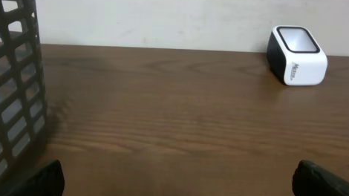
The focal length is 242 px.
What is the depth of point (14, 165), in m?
0.262
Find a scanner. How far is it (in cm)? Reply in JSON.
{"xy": [301, 70], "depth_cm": 45.8}
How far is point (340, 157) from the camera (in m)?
0.332
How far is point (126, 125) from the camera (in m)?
0.358
